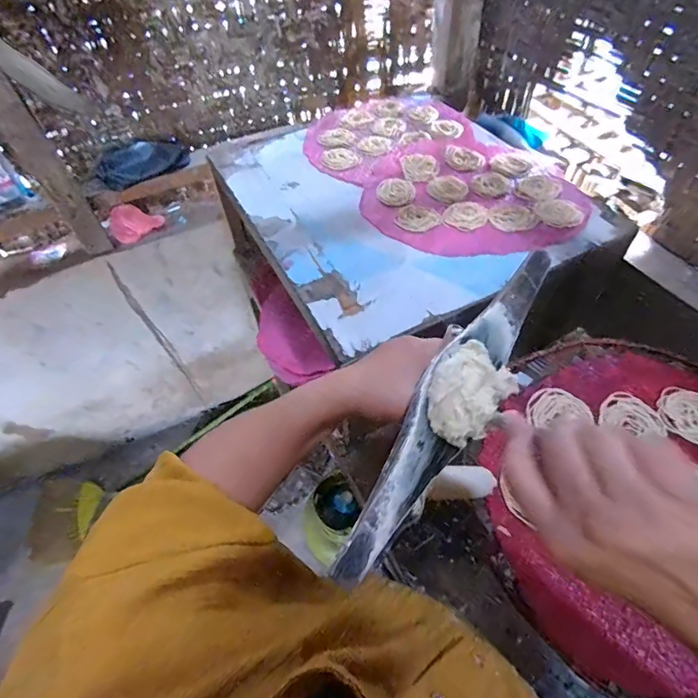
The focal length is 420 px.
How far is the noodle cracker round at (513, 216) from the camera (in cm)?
67.8
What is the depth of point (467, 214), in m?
0.684
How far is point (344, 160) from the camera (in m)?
0.808
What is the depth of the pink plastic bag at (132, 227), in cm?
101.8
